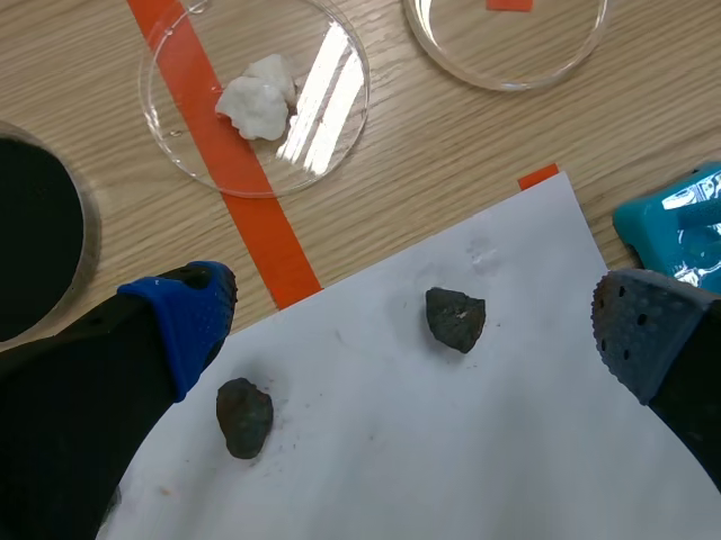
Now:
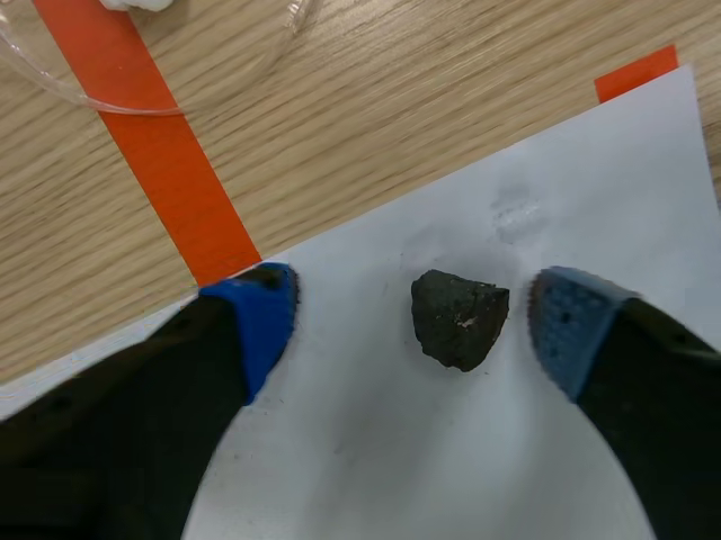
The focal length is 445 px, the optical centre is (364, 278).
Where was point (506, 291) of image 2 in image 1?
[483, 300]
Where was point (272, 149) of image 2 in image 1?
[331, 218]
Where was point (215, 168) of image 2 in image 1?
[294, 230]
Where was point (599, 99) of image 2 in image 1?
[521, 189]
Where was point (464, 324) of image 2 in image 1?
[461, 316]
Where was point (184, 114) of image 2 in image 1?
[277, 197]
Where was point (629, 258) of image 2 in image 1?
[554, 282]
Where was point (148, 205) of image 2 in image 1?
[247, 253]
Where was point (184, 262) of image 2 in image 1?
[268, 292]
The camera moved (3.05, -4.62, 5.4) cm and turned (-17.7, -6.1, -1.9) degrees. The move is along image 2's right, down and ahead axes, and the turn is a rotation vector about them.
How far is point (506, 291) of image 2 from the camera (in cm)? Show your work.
Same point in image 1: (483, 300)
Lens distortion: small
Without the rotation = (483, 300) rotated by (17.7, 6.1, 1.9) degrees = (542, 163)
Shift in y = 163 − 291 = -128 px
Pixels from centre = 163 − 278 = -115 px
Depth = (focal length × move down − pixels from centre × move ahead) ÷ shift = (445 × (-4.62) − (-115) × 5.4) ÷ (-128) = (-2055.9 − (-621)) ÷ (-128) = -1434.9 ÷ (-128) = 11.2 cm
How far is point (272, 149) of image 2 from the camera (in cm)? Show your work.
Same point in image 1: (331, 218)
Lens distortion: small
Without the rotation = (331, 218) rotated by (17.7, 6.1, 1.9) degrees = (383, 67)
Shift in x = 383 − 272 = 111 px
Pixels from centre = 383 − 364 = 19 px
Depth = (focal length × move right − pixels from centre × move ahead) ÷ shift = (445 × 3.05 − 19 × 5.4) ÷ 111 = (1357.25 − 102.6) ÷ 111 = 1254.65 ÷ 111 = 11.3 cm
